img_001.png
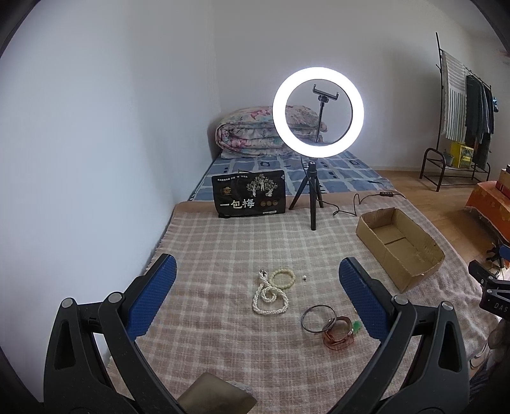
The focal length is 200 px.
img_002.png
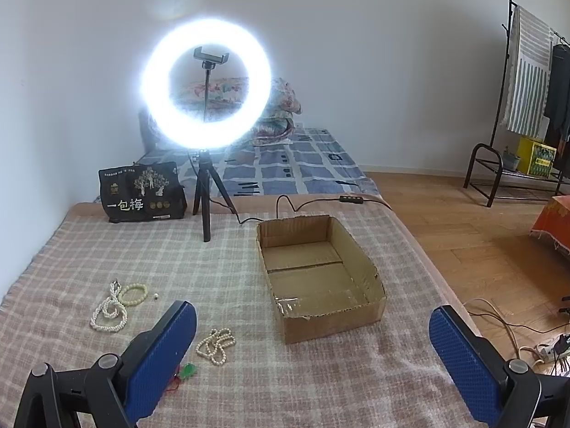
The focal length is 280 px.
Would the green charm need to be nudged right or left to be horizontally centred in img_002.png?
Right
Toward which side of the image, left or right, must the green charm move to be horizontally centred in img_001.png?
Left
